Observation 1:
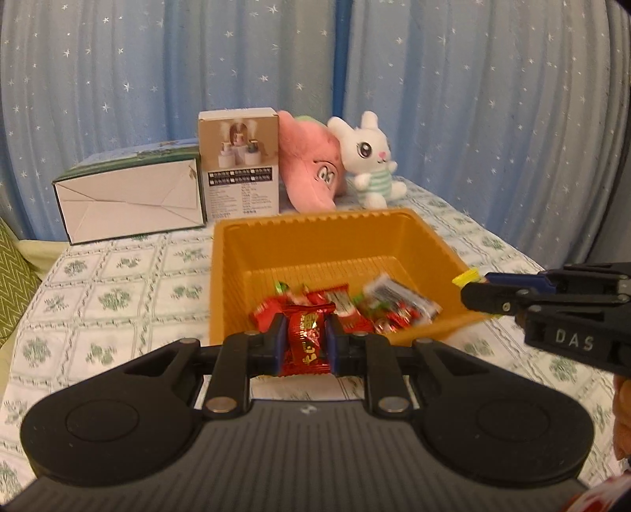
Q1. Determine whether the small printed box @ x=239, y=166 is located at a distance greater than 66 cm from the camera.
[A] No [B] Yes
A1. A

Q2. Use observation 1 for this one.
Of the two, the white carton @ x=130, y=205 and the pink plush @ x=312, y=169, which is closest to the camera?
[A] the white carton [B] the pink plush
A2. A

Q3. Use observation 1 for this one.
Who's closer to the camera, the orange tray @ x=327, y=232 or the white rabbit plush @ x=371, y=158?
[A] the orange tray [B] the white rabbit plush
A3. A

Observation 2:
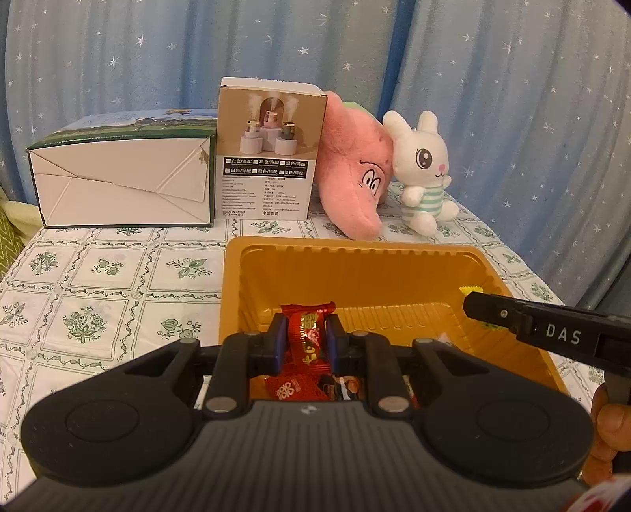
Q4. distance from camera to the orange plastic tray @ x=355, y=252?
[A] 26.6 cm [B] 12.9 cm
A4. A

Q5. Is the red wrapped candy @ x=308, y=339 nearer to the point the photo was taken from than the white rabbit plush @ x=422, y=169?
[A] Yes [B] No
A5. A

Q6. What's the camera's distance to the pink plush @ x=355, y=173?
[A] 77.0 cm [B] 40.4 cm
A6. B

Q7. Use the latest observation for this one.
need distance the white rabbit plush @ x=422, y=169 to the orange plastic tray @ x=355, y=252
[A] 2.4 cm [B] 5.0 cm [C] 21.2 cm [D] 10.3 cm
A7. C

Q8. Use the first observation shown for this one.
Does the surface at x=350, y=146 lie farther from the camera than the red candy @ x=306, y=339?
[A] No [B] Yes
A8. B

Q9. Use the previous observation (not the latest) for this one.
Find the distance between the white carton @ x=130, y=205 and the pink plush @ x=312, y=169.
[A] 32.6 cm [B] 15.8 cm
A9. A

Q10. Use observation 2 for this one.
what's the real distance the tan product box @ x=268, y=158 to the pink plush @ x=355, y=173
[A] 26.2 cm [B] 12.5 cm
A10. B

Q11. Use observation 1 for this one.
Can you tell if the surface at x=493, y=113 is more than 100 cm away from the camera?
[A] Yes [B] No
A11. B

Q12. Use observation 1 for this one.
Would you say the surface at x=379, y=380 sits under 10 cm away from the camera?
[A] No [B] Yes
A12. B

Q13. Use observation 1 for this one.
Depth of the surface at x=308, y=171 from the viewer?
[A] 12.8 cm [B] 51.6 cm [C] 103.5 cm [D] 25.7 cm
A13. B

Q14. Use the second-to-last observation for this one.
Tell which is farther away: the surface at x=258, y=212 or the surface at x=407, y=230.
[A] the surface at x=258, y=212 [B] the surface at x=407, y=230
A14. A

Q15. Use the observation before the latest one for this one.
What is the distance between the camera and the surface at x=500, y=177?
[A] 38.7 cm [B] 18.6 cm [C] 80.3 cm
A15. C

